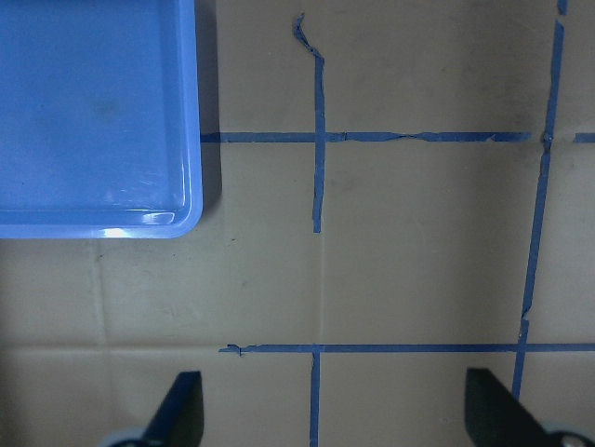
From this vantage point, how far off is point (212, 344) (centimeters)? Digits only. 50.1
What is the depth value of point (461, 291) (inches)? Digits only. 19.2
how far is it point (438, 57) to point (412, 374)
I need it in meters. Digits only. 0.353
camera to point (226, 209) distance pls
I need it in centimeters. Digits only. 46.7
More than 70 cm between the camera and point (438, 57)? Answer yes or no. no
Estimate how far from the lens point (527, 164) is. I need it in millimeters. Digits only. 456
